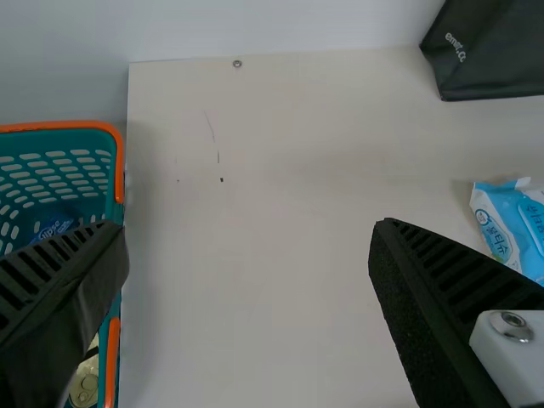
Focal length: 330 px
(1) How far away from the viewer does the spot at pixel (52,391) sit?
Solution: 74mm
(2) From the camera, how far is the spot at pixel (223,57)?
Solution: 532mm
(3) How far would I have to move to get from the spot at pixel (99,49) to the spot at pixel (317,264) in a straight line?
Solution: 440mm
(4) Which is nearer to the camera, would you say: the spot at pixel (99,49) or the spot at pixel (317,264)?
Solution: the spot at pixel (317,264)
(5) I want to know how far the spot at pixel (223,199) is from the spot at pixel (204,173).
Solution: 46mm
